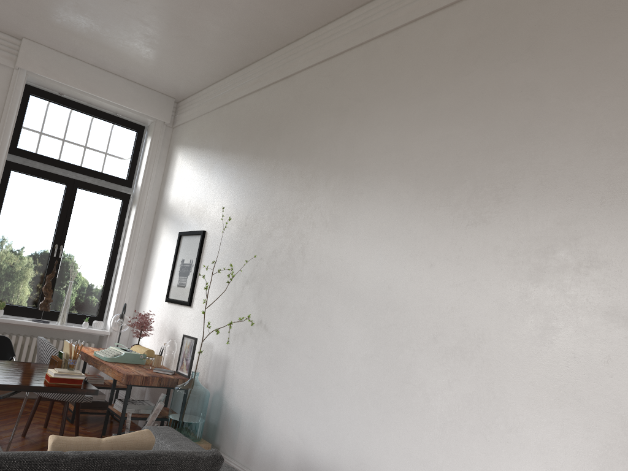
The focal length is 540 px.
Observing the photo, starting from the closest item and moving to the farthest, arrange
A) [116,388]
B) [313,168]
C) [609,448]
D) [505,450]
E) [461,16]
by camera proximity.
1. [609,448]
2. [505,450]
3. [461,16]
4. [313,168]
5. [116,388]

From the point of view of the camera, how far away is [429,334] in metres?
3.16

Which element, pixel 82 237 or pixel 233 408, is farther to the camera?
pixel 82 237

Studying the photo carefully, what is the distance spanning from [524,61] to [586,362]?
66.1 inches

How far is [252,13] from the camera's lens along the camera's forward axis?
4757 mm

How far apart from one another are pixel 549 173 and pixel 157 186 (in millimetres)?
5431

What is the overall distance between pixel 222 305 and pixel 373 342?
6.80 ft

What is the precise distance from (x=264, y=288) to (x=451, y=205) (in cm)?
198

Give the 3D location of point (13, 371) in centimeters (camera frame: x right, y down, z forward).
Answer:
(-212, 88, 384)

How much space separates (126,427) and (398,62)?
3569mm

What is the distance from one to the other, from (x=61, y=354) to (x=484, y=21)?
3723mm

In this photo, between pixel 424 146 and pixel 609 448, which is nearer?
pixel 609 448

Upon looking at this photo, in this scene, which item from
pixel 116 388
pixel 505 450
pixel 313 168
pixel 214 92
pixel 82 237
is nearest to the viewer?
pixel 505 450

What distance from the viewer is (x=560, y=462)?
2.43 metres

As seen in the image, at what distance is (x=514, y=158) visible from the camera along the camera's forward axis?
2.96 m

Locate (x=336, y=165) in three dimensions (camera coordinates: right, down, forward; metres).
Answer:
(0.17, -0.64, 4.23)

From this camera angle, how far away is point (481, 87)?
10.7 ft

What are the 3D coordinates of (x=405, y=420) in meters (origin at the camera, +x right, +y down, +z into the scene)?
(0.53, 1.01, 3.17)

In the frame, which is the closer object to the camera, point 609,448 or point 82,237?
point 609,448

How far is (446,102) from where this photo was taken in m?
3.46

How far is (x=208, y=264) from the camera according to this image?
557 cm

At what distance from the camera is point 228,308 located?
5058 millimetres

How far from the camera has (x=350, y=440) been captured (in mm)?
3473
